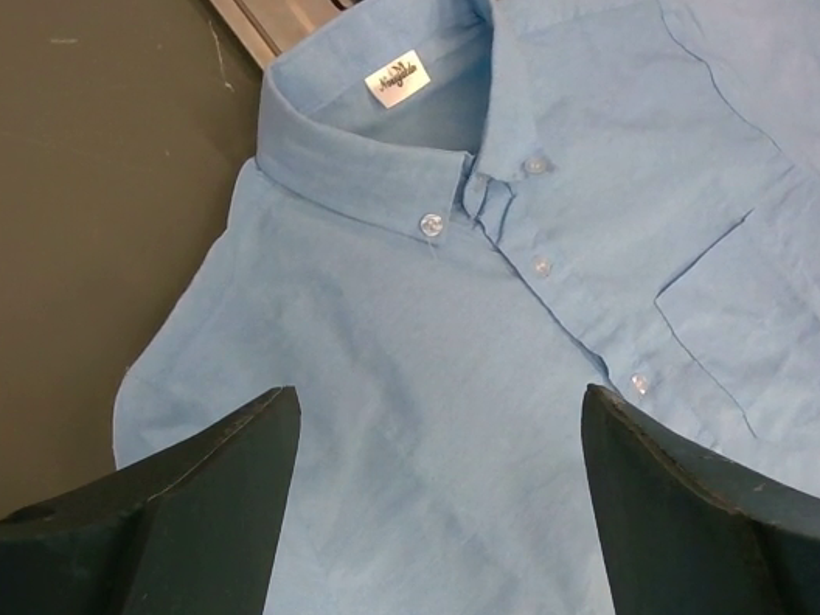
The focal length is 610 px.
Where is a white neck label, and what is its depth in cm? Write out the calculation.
Position in the image: (393, 79)
Endpoints: (387, 64), (408, 99)
Span in the image = √((408 - 387)² + (99 - 64)²) = 41 px
Real span ≈ 2.0 cm
Distance = focal length × real span / span in the image = 610 × 2.0 / 41 = 29.8 cm
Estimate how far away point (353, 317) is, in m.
0.304
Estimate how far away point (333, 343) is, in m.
0.299
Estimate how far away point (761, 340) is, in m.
0.385
